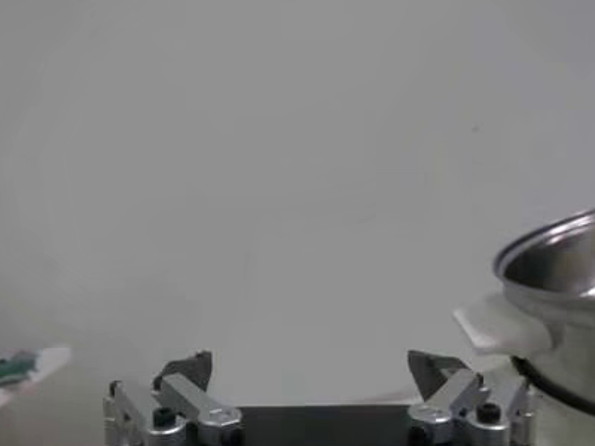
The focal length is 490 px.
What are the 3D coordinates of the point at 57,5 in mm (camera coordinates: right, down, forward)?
(-326, -295, 663)

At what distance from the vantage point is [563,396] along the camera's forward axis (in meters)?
0.297

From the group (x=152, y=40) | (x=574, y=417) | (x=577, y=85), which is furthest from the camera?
(x=152, y=40)

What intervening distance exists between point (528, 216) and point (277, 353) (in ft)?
1.248

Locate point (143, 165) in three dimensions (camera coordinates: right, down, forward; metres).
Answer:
(-0.213, -0.078, 0.674)

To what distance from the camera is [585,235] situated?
432 millimetres

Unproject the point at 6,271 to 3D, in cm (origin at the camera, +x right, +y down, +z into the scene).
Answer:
(-43.5, 7.2, 71.3)

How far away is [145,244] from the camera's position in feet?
2.252

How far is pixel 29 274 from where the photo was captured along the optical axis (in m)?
0.710

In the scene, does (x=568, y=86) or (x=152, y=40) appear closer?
(x=568, y=86)

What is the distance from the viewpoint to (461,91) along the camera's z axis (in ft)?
2.031

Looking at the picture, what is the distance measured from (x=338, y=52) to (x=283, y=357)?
415 millimetres

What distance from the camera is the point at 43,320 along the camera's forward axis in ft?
2.350

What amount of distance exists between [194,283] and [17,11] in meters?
0.446

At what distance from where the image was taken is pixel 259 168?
2.157ft

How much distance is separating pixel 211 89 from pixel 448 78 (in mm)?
303

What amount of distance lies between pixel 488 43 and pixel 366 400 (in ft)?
1.614

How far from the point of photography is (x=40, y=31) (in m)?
0.669

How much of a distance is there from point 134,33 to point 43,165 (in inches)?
8.89

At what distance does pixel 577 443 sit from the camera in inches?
11.66

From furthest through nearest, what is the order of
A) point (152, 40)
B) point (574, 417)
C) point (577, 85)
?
point (152, 40)
point (577, 85)
point (574, 417)

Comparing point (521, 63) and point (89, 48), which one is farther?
point (89, 48)

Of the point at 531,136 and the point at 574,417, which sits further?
the point at 531,136
